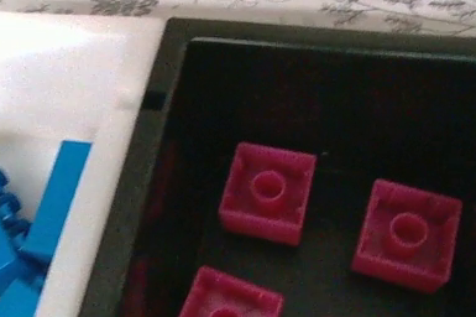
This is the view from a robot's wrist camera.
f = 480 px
In 'from the camera, the blue brick at (42, 240) is on the ___ of the magenta brick at (267, 190)', which option is incorrect, right or left? -> Right.
Which side of centre, right or left, is the only one the pink brick at (407, 239) is absent from? -> Left.
Imagine showing someone this image flipped left-to-right; which object would they see farther right, the pink brick at (407, 239) or the magenta brick at (267, 190)? -> The magenta brick.
Would the horizontal pixel coordinate of the centre be smaller than that of the blue brick at (42, 240)? -> No.
